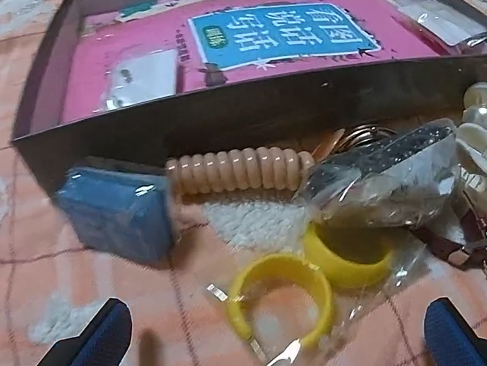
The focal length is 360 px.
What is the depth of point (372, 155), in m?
0.124
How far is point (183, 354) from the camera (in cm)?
11.9
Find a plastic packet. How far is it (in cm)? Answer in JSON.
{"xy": [395, 182], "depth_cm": 12.0}
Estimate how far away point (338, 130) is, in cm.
16.8
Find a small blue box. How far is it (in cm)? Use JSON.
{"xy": [117, 213], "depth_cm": 11.9}
